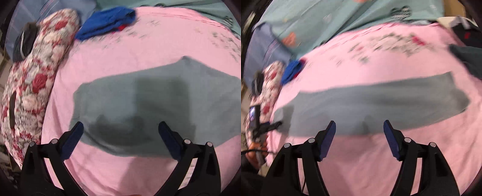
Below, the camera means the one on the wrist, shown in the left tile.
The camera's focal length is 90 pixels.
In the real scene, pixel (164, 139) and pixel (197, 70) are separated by 16.2 cm, point to point.
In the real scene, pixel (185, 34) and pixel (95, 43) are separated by 30.7 cm, point to point.
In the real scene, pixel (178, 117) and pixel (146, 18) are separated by 37.4 cm, point to point.
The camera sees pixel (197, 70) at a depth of 14.1 cm.
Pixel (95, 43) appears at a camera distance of 27.9 cm.
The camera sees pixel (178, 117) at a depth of 12.6 cm.
